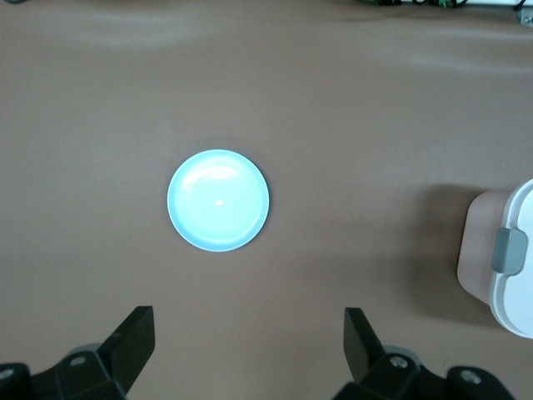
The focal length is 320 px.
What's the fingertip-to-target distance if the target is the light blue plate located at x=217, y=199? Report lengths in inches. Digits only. 17.7
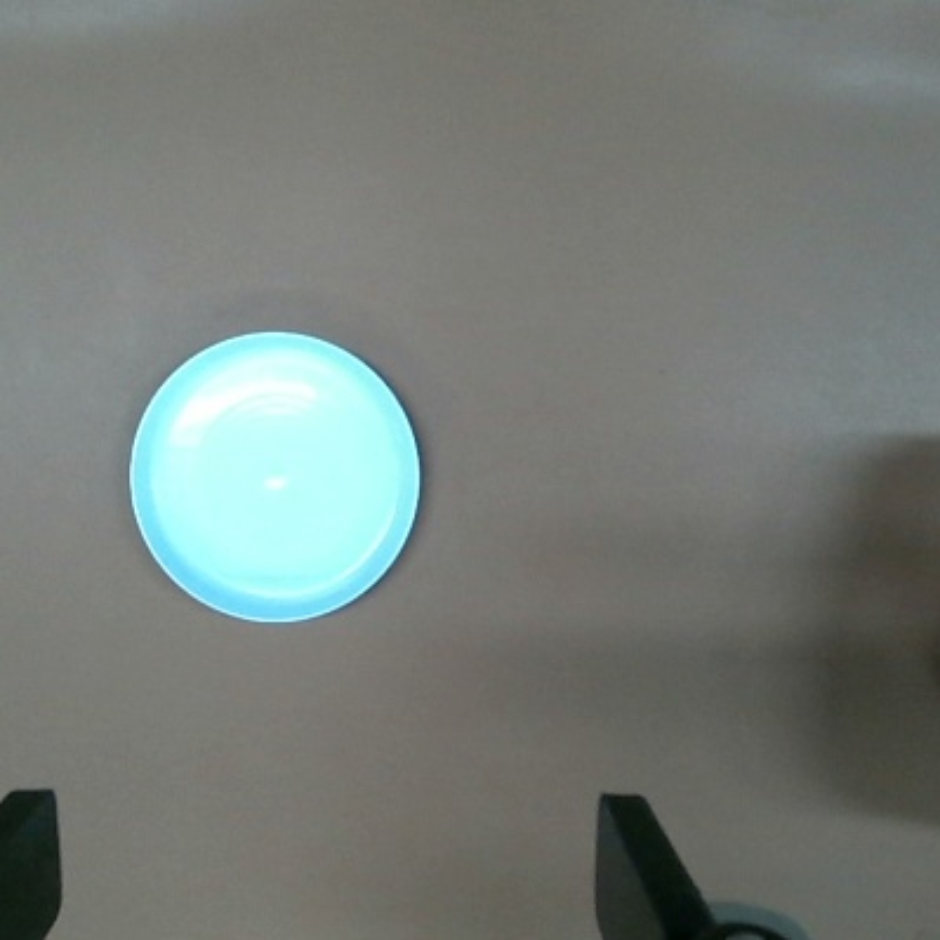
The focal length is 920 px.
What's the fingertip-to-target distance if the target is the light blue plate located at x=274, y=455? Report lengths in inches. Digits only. 17.5
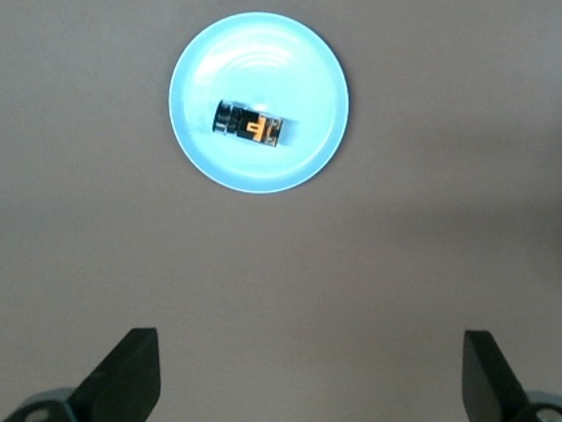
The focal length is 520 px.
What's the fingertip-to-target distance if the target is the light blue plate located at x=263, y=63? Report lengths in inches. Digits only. 16.4
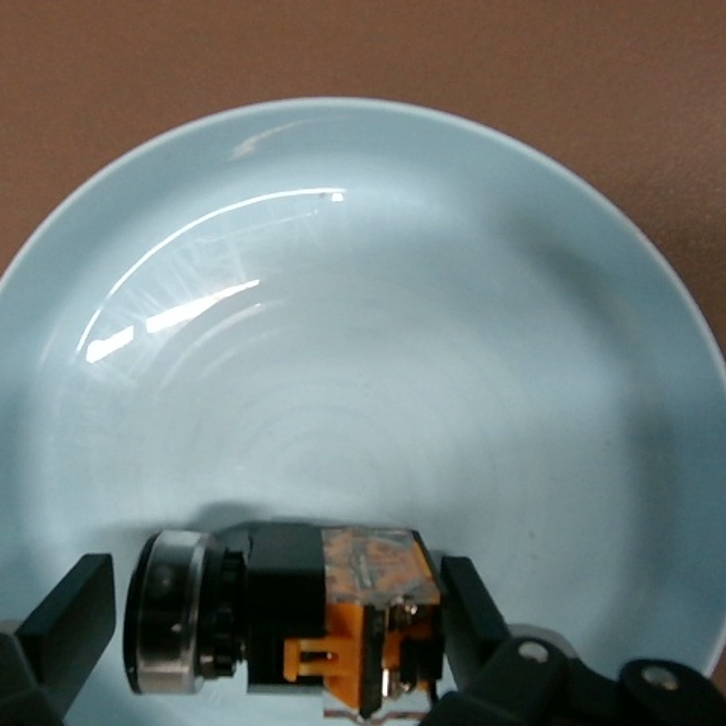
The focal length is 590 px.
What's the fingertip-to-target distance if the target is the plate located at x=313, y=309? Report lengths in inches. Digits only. 3.2
